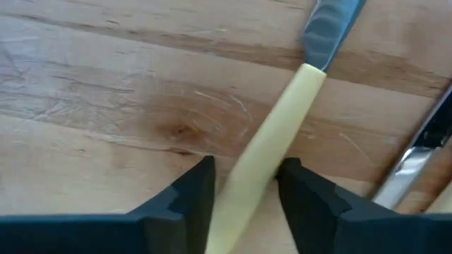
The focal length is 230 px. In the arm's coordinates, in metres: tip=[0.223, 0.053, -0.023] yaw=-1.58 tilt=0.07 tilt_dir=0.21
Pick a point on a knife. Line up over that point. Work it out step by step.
Knife: pixel (265, 152)
Where the gripper would land: (246, 166)
Error right in the picture ~ 0.006 m
Error up in the picture ~ 0.012 m
Picture right, in the arm's axes = (cos(yaw), sin(yaw)) = (cos(-1.58), sin(-1.58)) = (-0.009, -1.000)
Picture up, in the arm's axes = (-sin(yaw), cos(yaw)) = (1.000, -0.009)
Move = error right * picture right + error up * picture up = 0.006 * (-0.009, -1.000) + 0.012 * (1.000, -0.009) = (0.012, -0.006) m
Goal = tip + move = (0.223, 0.053) + (0.012, -0.006) = (0.235, 0.047) m
Length of the move = sqrt(0.012**2 + (-0.006)**2) = 0.013 m
Lined up before moving (within 0.02 m)? 0.013 < 0.02, so yes
